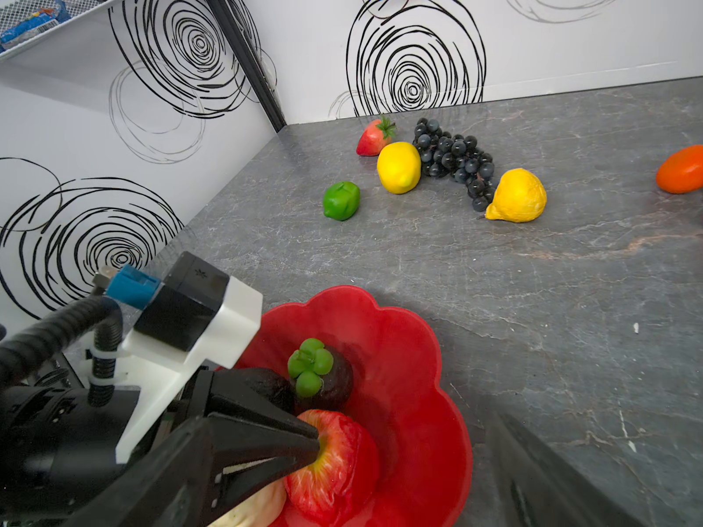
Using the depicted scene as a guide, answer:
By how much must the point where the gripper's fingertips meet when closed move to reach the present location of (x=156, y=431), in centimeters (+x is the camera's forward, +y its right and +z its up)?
(5.5, -9.7, -3.0)

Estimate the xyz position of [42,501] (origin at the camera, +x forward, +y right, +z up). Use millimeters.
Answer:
(134, -141, -102)

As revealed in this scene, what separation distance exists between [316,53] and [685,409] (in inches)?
32.38

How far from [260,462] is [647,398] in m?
0.276

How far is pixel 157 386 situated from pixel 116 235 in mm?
654

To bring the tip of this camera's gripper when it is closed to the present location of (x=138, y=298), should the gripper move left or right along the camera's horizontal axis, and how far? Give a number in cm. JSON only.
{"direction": "left", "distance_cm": 8.6}

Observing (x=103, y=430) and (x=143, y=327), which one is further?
(x=103, y=430)

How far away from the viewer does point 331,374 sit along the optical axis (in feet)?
0.853

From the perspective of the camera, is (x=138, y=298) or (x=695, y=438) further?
(x=695, y=438)

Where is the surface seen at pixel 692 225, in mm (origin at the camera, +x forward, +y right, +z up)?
(279, 320, 33)

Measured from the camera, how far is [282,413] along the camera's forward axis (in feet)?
0.642

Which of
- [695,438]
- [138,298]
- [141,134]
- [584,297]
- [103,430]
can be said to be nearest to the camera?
[138,298]

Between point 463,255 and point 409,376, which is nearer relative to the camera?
point 409,376

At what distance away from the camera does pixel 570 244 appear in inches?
12.20

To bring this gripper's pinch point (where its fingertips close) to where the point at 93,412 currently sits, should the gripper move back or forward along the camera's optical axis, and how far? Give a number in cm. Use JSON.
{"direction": "forward", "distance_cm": 5.4}

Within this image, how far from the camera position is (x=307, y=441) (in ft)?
0.632

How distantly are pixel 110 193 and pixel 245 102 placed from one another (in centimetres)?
40.8

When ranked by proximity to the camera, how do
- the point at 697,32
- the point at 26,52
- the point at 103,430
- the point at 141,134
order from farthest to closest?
1. the point at 141,134
2. the point at 26,52
3. the point at 697,32
4. the point at 103,430

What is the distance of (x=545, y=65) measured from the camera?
0.498 metres

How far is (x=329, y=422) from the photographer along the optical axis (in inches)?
8.50

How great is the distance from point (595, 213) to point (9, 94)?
2.871 ft

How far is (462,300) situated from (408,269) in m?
0.076

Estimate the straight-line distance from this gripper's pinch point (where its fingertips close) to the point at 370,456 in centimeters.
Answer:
15.2

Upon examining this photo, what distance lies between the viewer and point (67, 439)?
139 mm

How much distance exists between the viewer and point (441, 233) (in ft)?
1.255

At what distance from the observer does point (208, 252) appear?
56.3 cm

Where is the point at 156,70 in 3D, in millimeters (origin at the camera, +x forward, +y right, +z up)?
(642, -429, 399)
